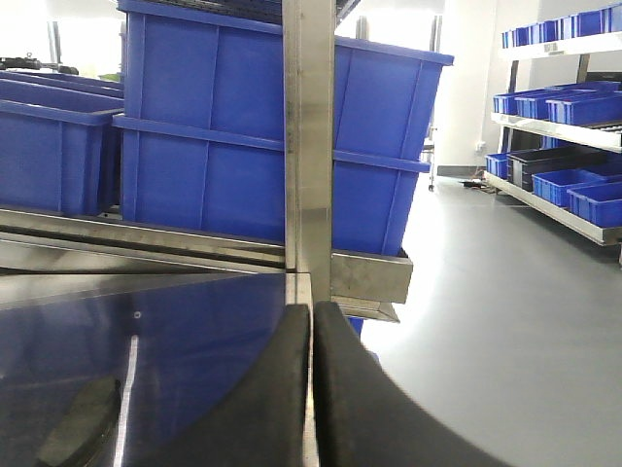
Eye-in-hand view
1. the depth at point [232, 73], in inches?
Its depth is about 26.7 in.
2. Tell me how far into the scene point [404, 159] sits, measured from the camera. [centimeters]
I'd estimate 73.1 cm.
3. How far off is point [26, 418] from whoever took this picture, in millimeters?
Approximately 378 mm.
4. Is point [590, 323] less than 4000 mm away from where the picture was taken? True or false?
True
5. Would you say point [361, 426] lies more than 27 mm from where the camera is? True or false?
True
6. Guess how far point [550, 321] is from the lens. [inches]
That's 81.0 in.
